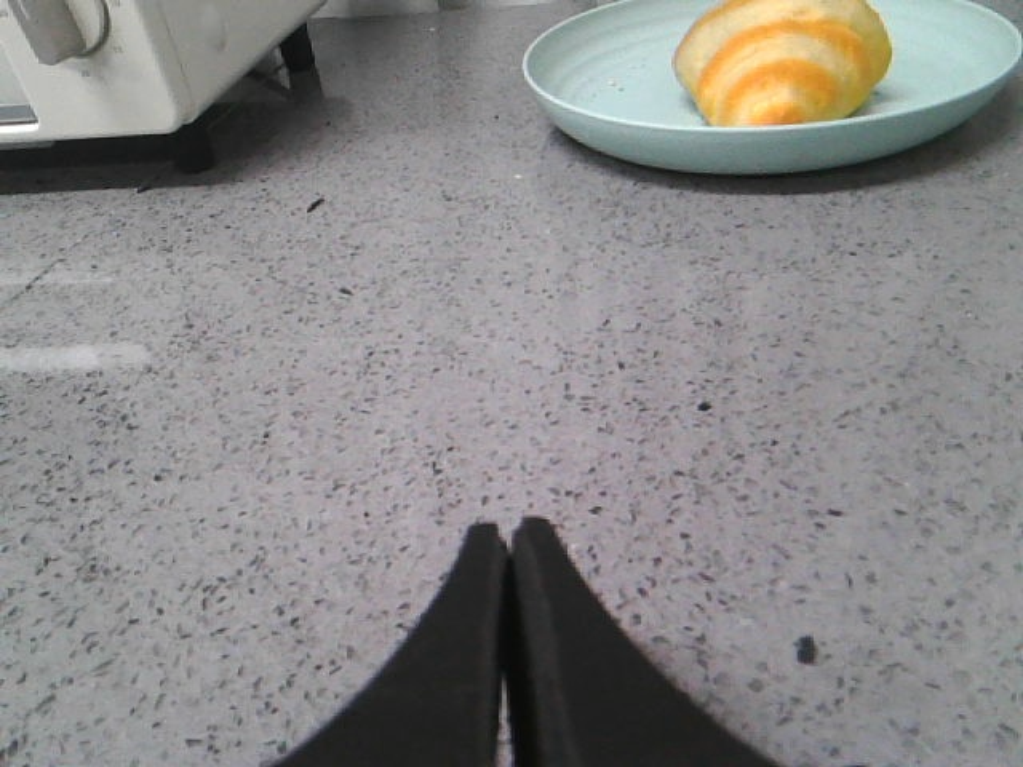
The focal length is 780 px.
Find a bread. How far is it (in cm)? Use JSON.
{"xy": [784, 55], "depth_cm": 29.3}
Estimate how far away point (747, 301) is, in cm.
23.6
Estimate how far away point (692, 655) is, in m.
0.147
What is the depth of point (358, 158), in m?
0.357
